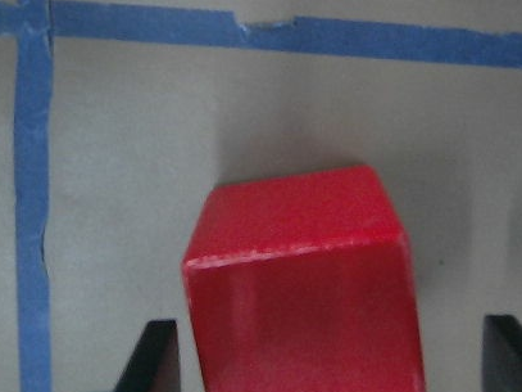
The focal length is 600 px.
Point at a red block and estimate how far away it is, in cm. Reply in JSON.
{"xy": [299, 287], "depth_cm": 12.6}
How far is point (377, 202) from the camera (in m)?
0.143
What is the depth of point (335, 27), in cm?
16.4
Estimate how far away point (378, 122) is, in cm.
17.0
